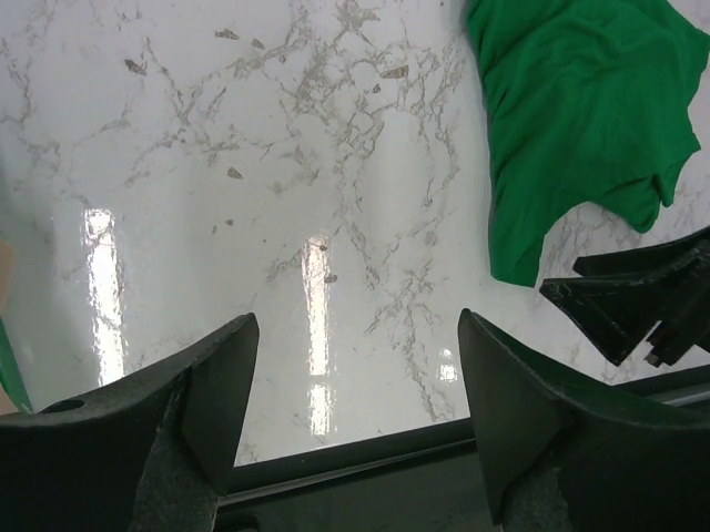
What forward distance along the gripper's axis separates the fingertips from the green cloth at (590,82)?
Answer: About 28.4 cm.
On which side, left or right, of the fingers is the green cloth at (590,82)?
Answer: Right.
